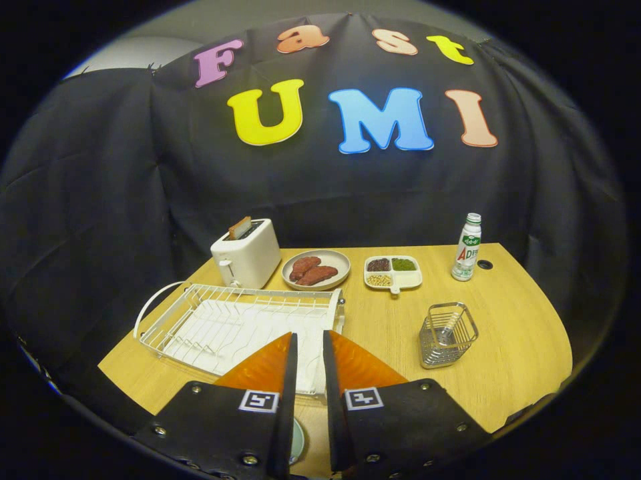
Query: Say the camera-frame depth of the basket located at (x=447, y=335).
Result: About 320 mm
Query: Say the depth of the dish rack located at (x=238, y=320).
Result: About 462 mm
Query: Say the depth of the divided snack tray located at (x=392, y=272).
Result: About 567 mm
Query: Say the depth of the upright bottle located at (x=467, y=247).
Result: About 460 mm
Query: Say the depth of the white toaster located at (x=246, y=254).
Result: About 530 mm
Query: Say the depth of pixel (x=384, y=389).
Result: About 65 mm
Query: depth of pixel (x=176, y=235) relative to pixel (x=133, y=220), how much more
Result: About 231 mm
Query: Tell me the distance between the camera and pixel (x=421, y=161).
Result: About 701 mm
